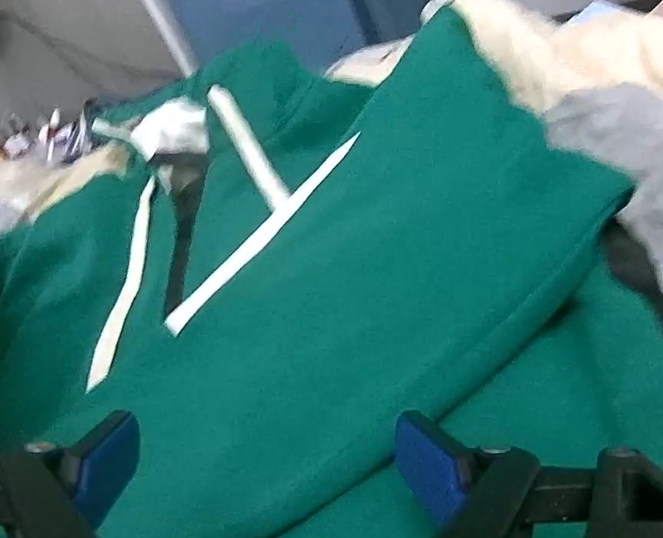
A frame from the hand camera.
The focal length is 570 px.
How far are the spot at column 426, row 265 and the spot at column 565, row 80 from each other in centimetres? A rough figure will do. Spell it out. Answer: Twenty centimetres.
How far are the spot at column 48, row 8 and the spot at column 363, row 260 from each other in centimetres? A rough figure will do. Spell it out. Answer: One hundred thirty-six centimetres.
How far are the spot at column 563, row 132 and the spot at column 173, row 165 from each other in centimetres? A rough figure will do. Spell it out. Answer: Thirty-four centimetres.
